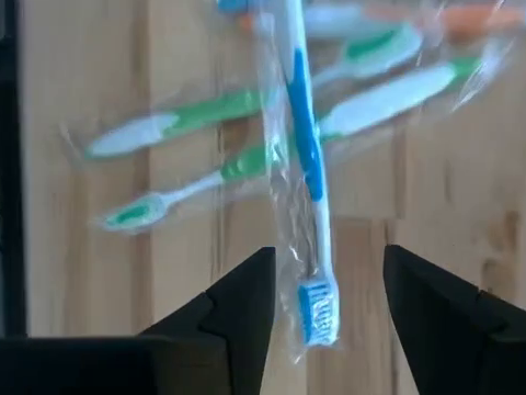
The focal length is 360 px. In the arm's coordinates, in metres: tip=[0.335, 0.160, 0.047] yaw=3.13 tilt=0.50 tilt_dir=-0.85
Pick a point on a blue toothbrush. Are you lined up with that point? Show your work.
Blue toothbrush: pixel (318, 290)
Going straight down, the gripper lands at: (365, 239)
Error right in the picture ~ -0.016 m
Error up in the picture ~ -0.019 m
Picture right, in the arm's axes = (cos(yaw), sin(yaw)) = (cos(3.13), sin(3.13)) = (-1.000, 0.012)
Picture up, in the arm's axes = (-sin(yaw), cos(yaw)) = (-0.012, -1.000)
Move = error right * picture right + error up * picture up = -0.016 * (-1.000, 0.012) + (-0.019) * (-0.012, -1.000) = (0.016, 0.019) m
New position = tip + move = (0.335, 0.160) + (0.016, 0.019) = (0.351, 0.179) m
Length of the move = sqrt(0.016**2 + 0.019**2) = 0.025 m
Lined up (within 0.02 m)? 0.025 >= 0.02, so no
